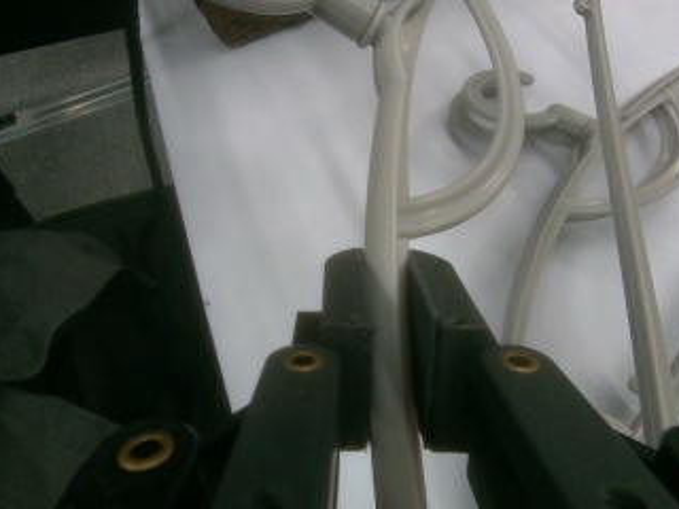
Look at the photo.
estimated depth of pixel <533, 374> ... 2.6 inches
pixel <283, 331> distance from viewpoint ... 9.7 inches
pixel <586, 60> distance from lens ... 12.8 inches
depth to pixel <457, 253> ... 10.3 inches
pixel <514, 359> distance from viewpoint ... 2.8 inches
